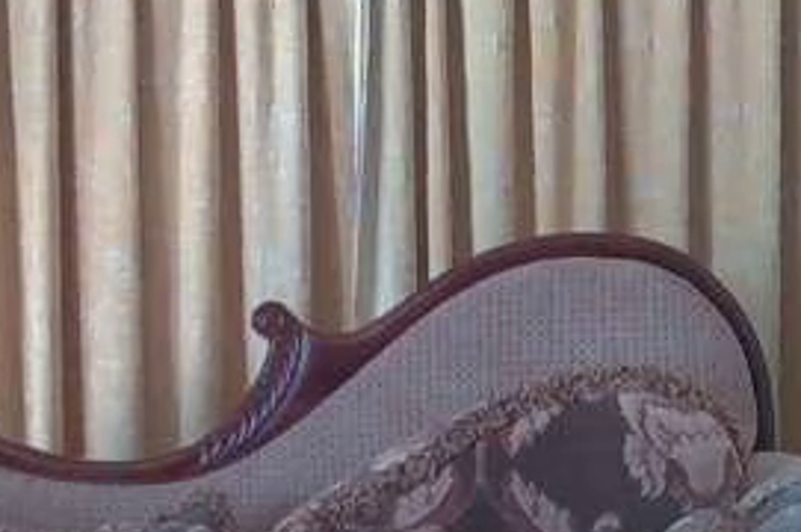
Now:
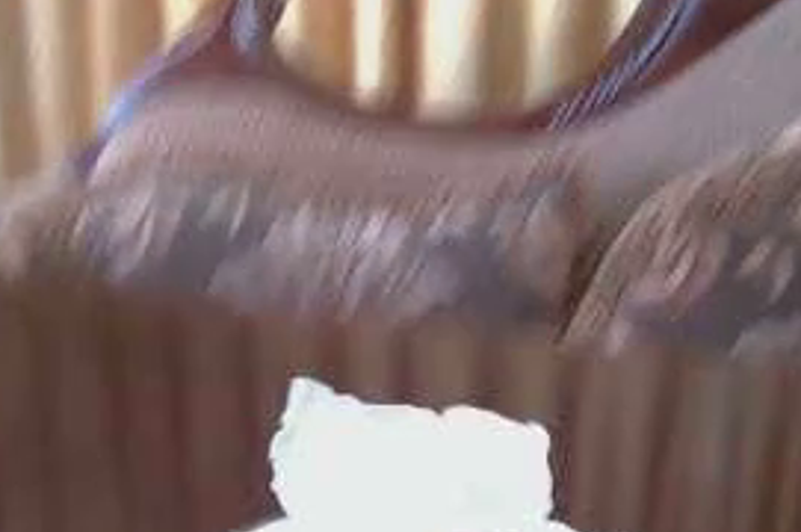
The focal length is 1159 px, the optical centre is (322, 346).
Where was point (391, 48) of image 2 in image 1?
[58, 409]
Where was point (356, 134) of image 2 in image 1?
[33, 476]
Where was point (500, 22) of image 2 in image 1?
[151, 389]
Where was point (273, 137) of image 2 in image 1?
out of view
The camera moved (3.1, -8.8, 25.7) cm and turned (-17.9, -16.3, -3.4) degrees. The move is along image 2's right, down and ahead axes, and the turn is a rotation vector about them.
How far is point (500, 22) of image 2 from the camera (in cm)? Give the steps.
Match in image 1: (151, 389)
Lens distortion: small
Corrected for the turn = (151, 389) rotated by (17.9, 16.3, 3.4) degrees = (494, 16)
Disparity in x = 494 - 500 = -6 px, too small to triangulate
Depth by eye ≈ 209.6 cm
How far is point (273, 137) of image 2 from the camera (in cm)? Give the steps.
Match in image 1: out of view, so can't triangulate
Depth by eye ≈ 167.2 cm
